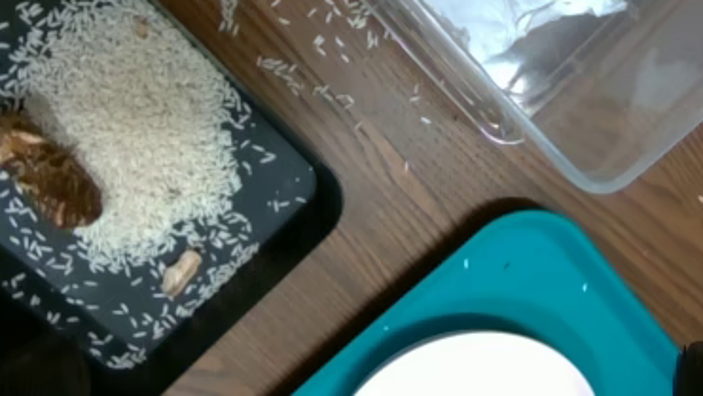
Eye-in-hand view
Q1. Could you estimate how far the spot at pixel [643, 72] is from the camera? (in centimeters)
A1. About 33.9 cm.

Q2. I want to know how far the spot at pixel [144, 379] is from the camera. (in centimeters)
A2. About 36.2 cm.

Q3. Less than 80 cm from the camera: is that where the spot at pixel [230, 156] is? Return a boolean.
A3. True

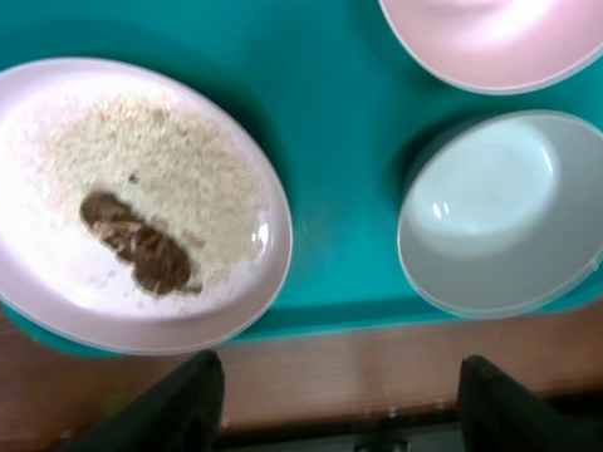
Q4. Could you estimate how far the spot at pixel [258, 283] is from the camera? (in centimeters)
A4. About 26.0 cm.

Q5. I want to know how far the spot at pixel [402, 338] is from the camera. (in centimeters)
A5. About 29.8 cm.

Q6. Less than 30 cm from the camera: is that where the spot at pixel [87, 232] is? Return a boolean.
A6. True

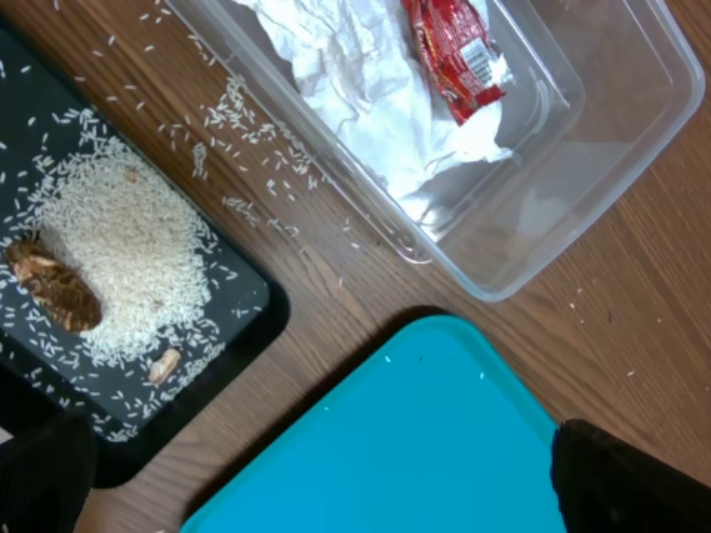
Q7. Could you estimate how far the spot at pixel [476, 475] is from the camera? (in centimeters)
A7. About 42.0 cm.

Q8. I want to know how far the spot at pixel [94, 455] is from the camera. (in centimeters)
A8. About 9.3 cm.

Q9. Less than 20 cm from the camera: is that where the spot at pixel [335, 193] is? Return a boolean.
A9. False

